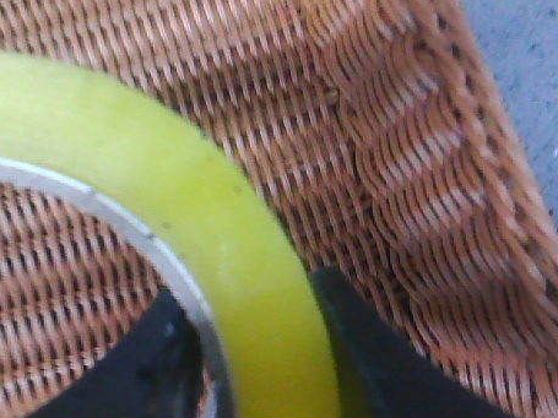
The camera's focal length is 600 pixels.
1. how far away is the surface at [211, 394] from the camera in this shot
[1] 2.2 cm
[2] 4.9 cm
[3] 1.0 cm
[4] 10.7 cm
4
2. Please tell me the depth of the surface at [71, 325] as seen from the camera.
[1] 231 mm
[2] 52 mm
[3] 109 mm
1
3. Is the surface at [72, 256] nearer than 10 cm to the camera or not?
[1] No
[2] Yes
1
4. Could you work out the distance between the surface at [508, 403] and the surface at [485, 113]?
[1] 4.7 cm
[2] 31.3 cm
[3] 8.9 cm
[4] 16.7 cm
3
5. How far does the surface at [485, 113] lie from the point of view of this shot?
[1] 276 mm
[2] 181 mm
2
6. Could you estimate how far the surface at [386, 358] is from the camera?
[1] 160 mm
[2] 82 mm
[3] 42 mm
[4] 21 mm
2
